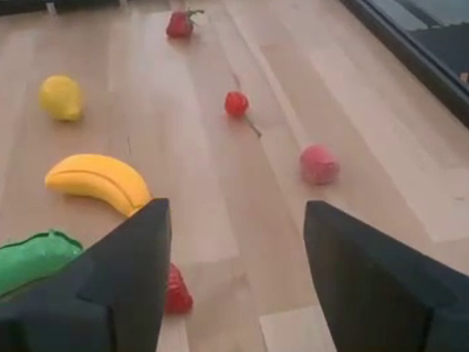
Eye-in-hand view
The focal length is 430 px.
lateral correction for the yellow lemon at pixel column 59, row 94 = left
range to the yellow lemon at pixel column 59, row 94 (millimeters) = 423
